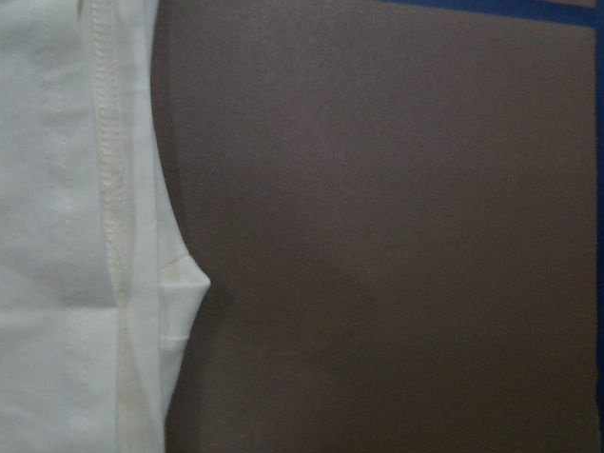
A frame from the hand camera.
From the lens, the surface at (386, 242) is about 20.7 cm away.
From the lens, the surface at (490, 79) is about 21.9 cm away.
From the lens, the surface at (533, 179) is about 22.3 cm away.
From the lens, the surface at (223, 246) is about 19.2 cm away.
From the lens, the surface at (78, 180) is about 17.8 cm away.
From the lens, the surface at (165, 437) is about 18.5 cm away.
